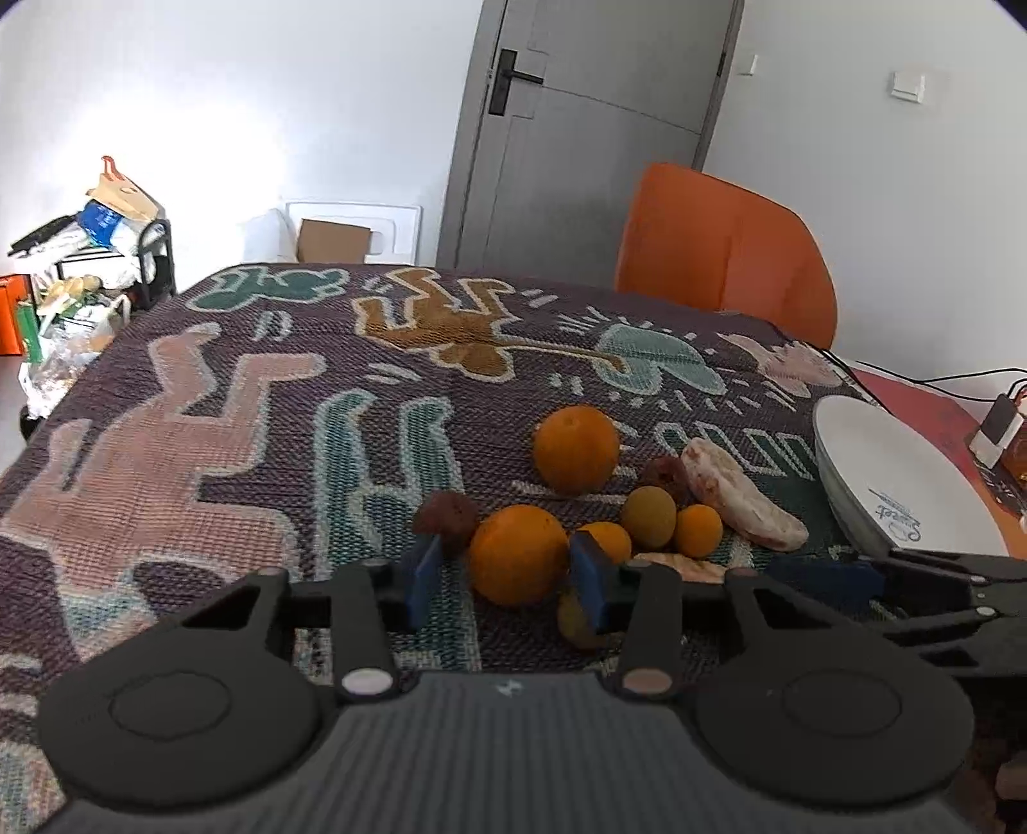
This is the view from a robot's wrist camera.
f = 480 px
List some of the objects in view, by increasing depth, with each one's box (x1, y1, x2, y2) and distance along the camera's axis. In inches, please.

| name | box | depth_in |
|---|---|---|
| brown round fruit | [557, 591, 610, 651] | 6.0 |
| brown round fruit | [412, 490, 479, 557] | 6.8 |
| beige oblong food | [635, 552, 726, 584] | 7.2 |
| brown round fruit | [620, 486, 677, 550] | 7.9 |
| brown round fruit | [637, 455, 693, 506] | 8.8 |
| beige oblong food | [682, 438, 809, 552] | 8.9 |
| orange chair | [615, 164, 837, 348] | 27.1 |
| black metal cart | [19, 218, 177, 441] | 46.1 |
| gray door | [456, 0, 733, 286] | 50.3 |
| brown cardboard box | [297, 219, 372, 264] | 55.2 |

